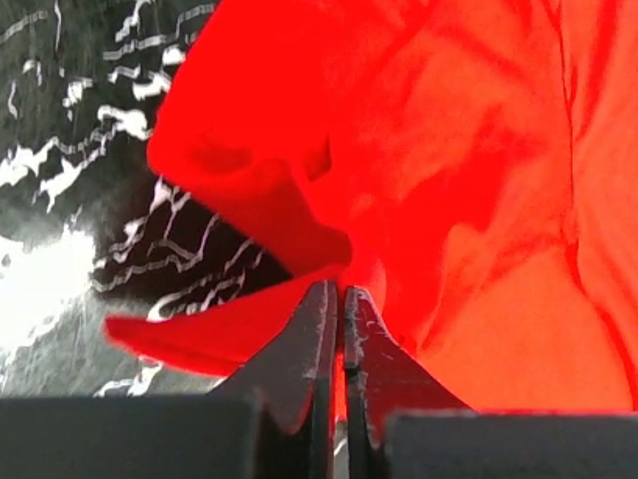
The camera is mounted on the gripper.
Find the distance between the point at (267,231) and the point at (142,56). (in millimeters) My estimate is 97 millimeters.
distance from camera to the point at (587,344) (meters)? 0.432 meters from the camera.
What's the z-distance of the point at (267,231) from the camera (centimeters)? The point at (267,231) sits about 29.7 centimeters away.
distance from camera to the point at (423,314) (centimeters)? Estimated at 33.0 centimeters.
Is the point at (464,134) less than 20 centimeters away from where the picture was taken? no
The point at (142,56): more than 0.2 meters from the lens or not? yes
